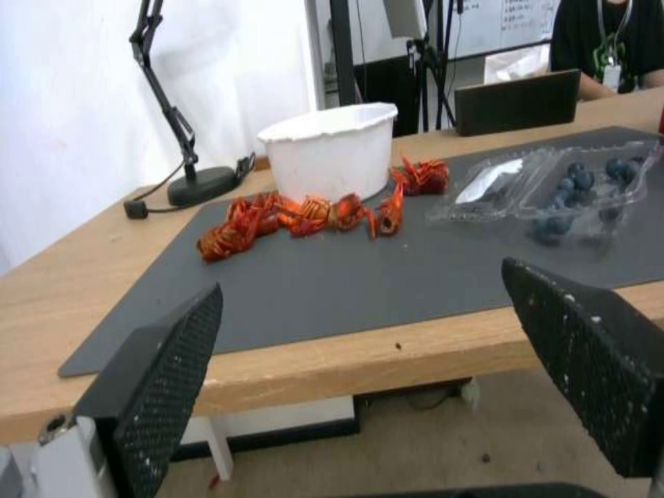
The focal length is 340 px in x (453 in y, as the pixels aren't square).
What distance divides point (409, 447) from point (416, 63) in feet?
6.517

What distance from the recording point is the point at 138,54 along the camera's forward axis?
72.5 centimetres

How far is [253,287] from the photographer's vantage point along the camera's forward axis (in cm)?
36.2

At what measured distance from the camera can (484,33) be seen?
241.6 centimetres

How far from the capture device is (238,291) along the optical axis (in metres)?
0.360

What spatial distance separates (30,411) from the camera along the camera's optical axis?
27.1cm

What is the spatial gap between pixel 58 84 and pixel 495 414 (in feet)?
4.831

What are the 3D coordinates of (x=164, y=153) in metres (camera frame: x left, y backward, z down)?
(0.440, -0.879, -0.206)

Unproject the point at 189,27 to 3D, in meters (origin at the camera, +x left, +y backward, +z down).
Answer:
(0.336, -0.785, -0.409)

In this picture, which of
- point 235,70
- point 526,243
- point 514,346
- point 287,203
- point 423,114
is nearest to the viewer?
point 514,346

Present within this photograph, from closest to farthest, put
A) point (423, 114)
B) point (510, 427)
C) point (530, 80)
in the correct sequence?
point (530, 80), point (510, 427), point (423, 114)

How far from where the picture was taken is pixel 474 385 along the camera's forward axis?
1219mm

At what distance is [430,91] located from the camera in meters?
2.454

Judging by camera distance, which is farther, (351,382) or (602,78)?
(602,78)

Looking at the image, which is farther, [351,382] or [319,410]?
[319,410]

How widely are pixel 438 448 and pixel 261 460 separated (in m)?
0.586

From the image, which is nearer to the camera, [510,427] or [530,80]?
[530,80]

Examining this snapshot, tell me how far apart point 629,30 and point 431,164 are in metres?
1.913

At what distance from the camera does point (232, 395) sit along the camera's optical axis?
0.254 m

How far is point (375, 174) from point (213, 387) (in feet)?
1.110

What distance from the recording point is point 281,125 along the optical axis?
613 mm

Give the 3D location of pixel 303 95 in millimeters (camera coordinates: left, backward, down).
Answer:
(66, -787, -286)

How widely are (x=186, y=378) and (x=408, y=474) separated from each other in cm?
108.7
